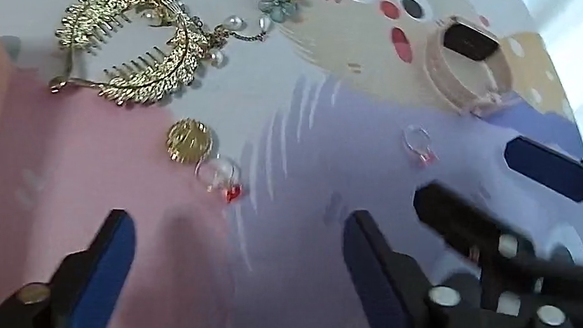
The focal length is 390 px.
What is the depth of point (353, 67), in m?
0.199
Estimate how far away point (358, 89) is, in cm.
19.3
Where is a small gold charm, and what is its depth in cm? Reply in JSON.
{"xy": [189, 138], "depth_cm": 16.1}
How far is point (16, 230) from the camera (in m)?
0.132
